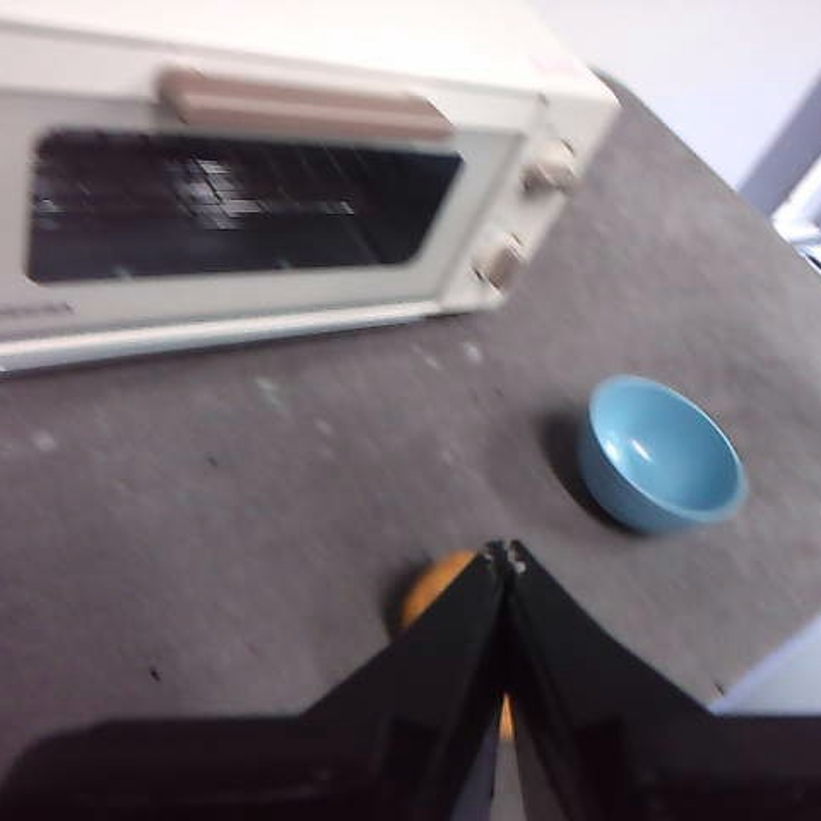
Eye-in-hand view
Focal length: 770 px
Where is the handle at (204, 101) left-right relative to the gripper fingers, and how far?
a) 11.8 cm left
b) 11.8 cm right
a
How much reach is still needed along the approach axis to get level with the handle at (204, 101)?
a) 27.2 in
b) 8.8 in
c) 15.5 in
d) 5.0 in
b
